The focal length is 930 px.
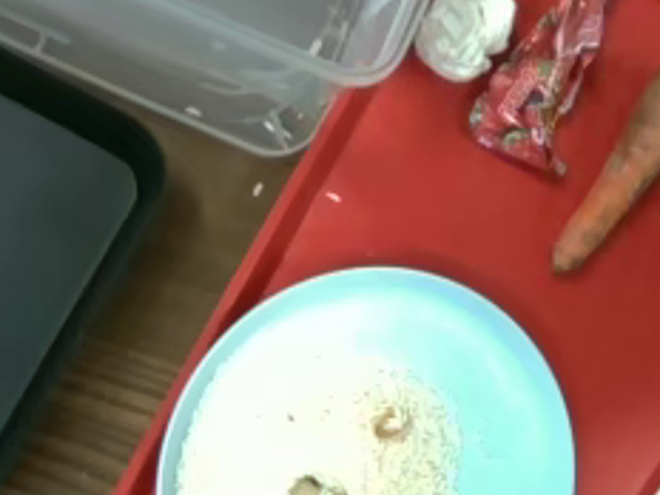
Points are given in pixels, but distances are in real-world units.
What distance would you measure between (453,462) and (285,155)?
15.9 centimetres

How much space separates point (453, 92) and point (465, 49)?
29 mm

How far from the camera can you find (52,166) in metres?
0.411

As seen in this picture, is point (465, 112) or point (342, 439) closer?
point (342, 439)

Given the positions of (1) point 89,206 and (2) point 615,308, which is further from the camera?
(2) point 615,308

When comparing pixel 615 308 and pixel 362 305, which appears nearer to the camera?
pixel 362 305

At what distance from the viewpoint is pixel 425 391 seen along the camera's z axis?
424 mm

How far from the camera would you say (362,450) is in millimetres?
414

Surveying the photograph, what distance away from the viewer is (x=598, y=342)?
453 millimetres

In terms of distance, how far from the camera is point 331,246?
430mm

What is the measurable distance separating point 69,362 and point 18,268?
43 millimetres

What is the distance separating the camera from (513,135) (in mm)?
443

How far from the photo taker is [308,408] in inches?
16.22

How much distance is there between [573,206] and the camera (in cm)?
45.7

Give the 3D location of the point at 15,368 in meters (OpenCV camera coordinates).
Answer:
(-0.120, 0.048, 0.400)

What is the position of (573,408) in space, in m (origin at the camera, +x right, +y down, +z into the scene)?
(0.121, 0.080, 0.446)

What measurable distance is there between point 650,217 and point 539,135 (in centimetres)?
8.1

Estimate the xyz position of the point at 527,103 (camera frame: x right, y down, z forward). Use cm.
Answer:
(9.7, -7.1, 44.5)

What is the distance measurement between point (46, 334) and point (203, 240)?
0.071 meters

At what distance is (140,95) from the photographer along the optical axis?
419 mm

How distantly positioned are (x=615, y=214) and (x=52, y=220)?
0.252 m
